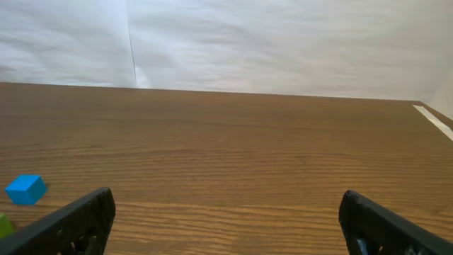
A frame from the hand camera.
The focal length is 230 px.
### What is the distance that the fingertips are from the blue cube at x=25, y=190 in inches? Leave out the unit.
12.5

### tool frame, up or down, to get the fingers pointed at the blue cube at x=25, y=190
down

